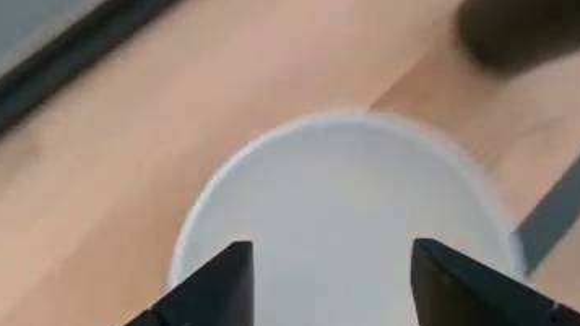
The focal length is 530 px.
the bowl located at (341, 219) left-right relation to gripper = right
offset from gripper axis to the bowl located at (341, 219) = right: 2.1 centimetres / down: 6.5 centimetres
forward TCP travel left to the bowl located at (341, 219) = 15.3 centimetres
